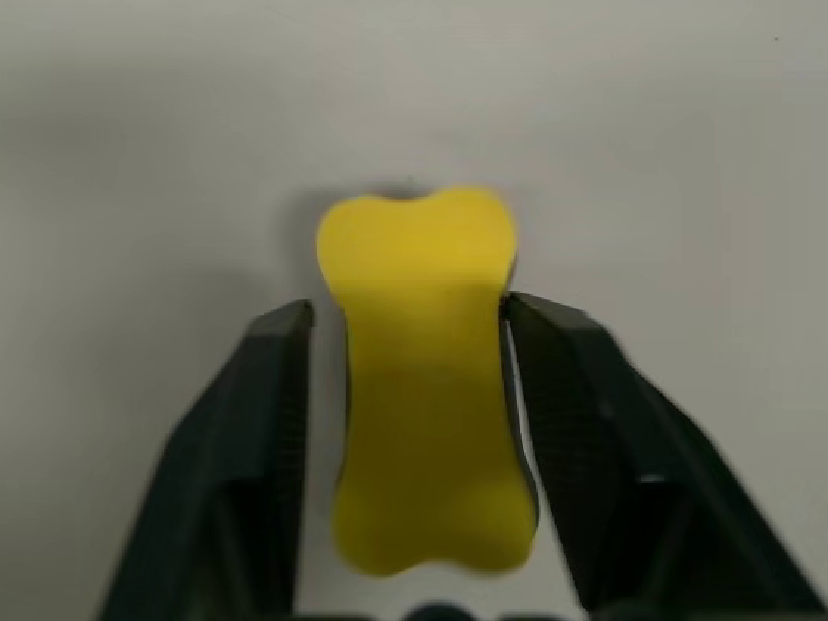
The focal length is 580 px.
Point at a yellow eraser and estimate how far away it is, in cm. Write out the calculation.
Location: (435, 487)
Edges: (415, 198), (437, 559)
Span in the image = sqrt((437 - 415)**2 + (559 - 198)**2) = 362 px
True span ~ 6.1 cm
Distance = focal length * true span / span in the image = 580 * 6.1 / 362 = 9.8 cm
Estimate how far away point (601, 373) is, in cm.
7.2
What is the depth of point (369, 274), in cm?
10.3
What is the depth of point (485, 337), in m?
0.100
